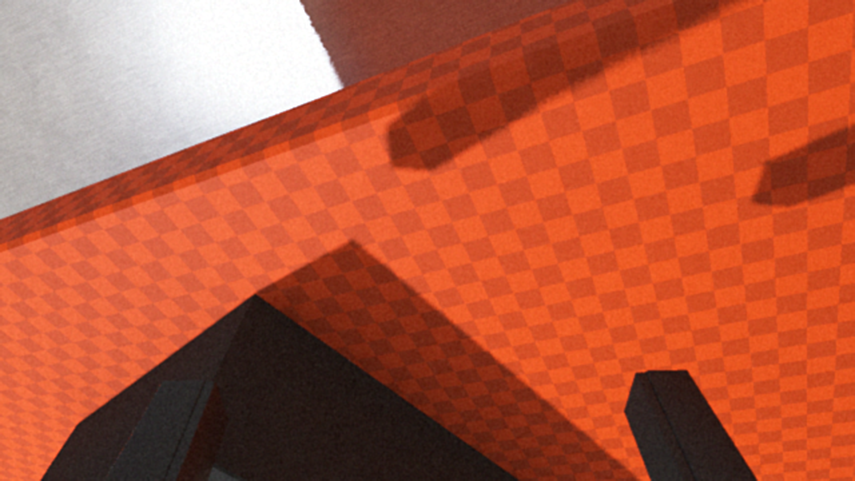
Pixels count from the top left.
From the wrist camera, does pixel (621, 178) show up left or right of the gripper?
right

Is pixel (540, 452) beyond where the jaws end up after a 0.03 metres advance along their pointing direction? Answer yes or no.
yes

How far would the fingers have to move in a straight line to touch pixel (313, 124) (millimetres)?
80 millimetres

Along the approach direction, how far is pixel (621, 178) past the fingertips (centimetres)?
4.7 centimetres

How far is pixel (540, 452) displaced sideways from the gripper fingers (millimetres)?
right: 50 millimetres

